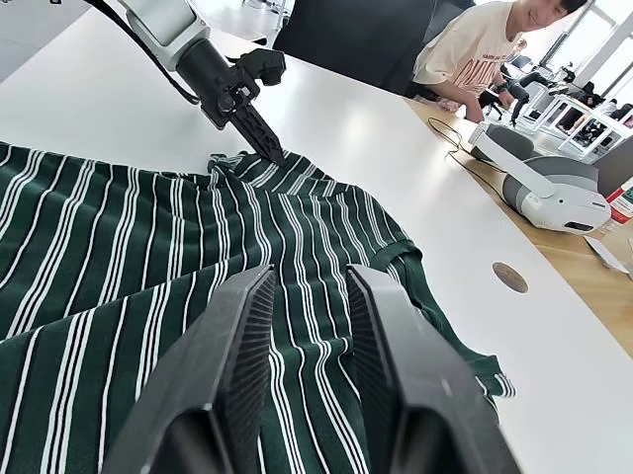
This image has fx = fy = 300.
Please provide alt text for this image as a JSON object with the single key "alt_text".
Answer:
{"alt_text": "A dark green garment with white stripes lies on a white table between robotic grippers, while a smiling person leans in at the upper right."}
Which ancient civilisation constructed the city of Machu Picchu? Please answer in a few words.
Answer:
The Inca civilisation
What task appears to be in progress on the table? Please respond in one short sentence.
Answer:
Robotic grippers appear to be arranging or folding a striped garment.
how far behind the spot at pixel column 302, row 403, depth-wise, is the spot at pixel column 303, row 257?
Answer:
87 mm.
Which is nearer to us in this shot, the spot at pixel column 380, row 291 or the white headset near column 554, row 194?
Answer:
The spot at pixel column 380, row 291.
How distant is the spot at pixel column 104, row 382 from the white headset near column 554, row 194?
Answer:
621 mm.
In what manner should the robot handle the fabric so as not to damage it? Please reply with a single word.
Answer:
Gently
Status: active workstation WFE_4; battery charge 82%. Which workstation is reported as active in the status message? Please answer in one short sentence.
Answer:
The active workstation is WFE_4.
